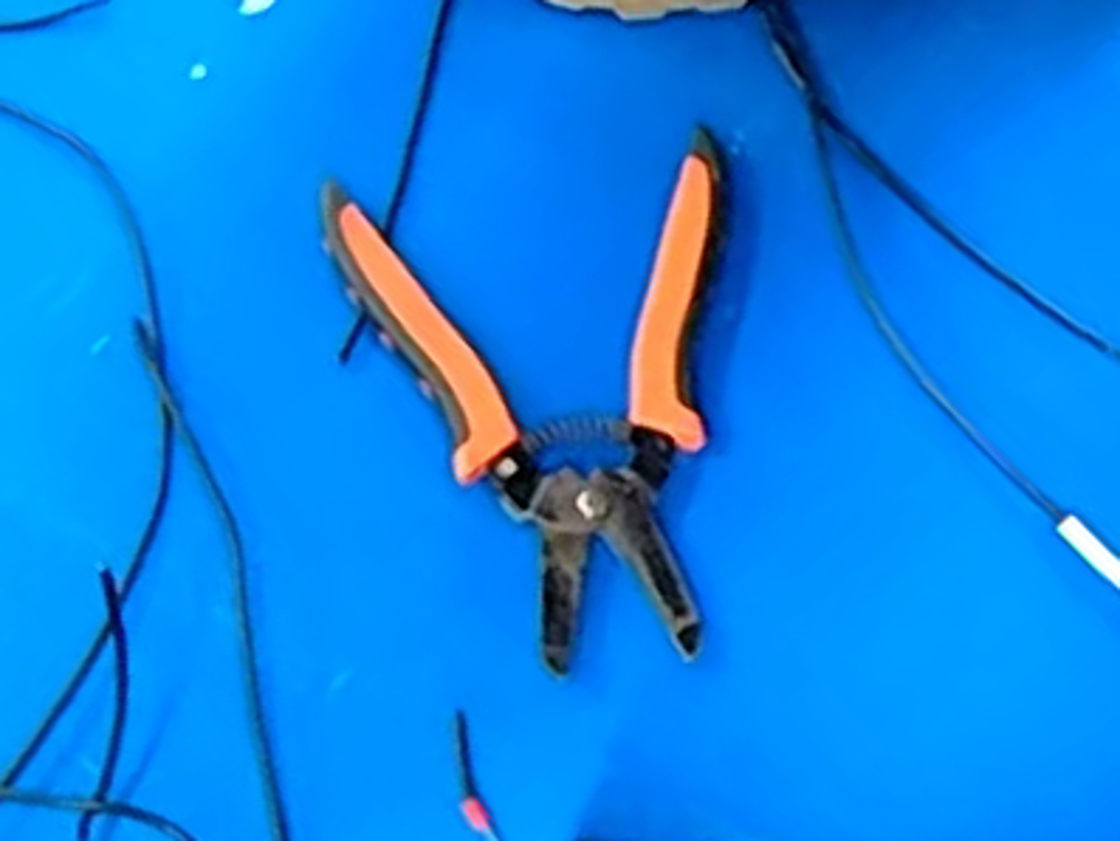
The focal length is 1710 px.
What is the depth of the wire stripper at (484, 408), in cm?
48.5
